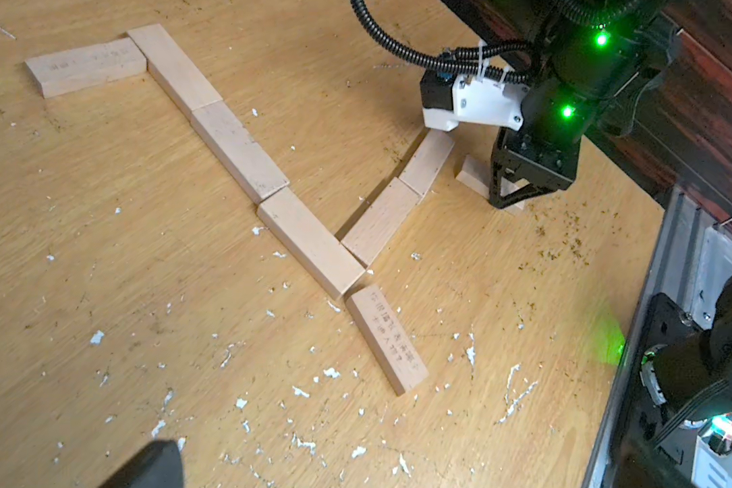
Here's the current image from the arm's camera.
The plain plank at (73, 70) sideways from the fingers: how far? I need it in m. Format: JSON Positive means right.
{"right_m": -0.233}
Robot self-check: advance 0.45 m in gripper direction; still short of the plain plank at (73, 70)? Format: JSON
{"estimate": false}
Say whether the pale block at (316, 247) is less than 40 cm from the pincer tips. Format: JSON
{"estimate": true}
